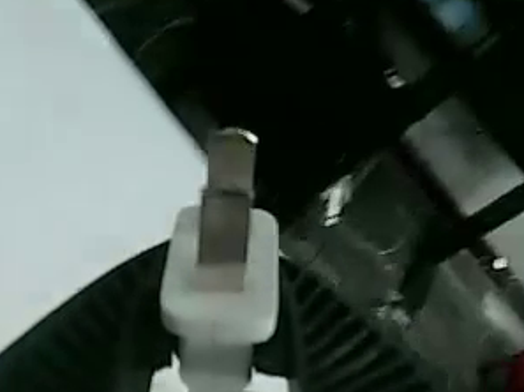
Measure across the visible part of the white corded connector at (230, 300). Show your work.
Real span ≈ 1.6 cm
Endpoints: (161, 300), (277, 300)
Apparent span = 277 - 161 = 116 px
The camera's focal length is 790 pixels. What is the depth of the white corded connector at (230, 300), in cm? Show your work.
Depth = focal length * real span / apparent span = 790 * 1.6 / 116 = 10.9 cm
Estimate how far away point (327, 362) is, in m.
0.10
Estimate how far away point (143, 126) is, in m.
0.47
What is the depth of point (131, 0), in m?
1.67
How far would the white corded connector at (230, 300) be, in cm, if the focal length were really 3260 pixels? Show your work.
Depth = focal length * real span / apparent span = 3260 * 1.6 / 116 = 45.0 cm
